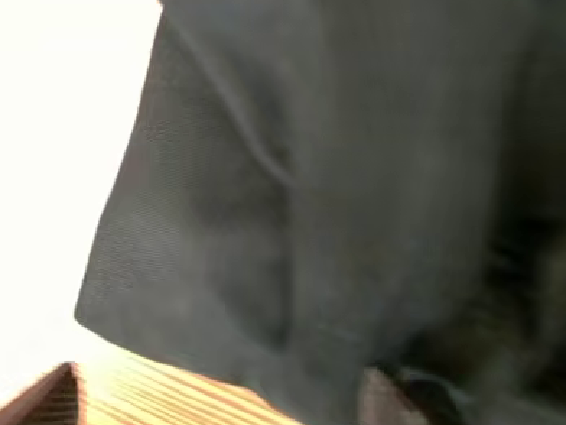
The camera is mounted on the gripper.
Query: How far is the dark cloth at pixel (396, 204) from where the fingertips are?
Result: 3.2 inches.
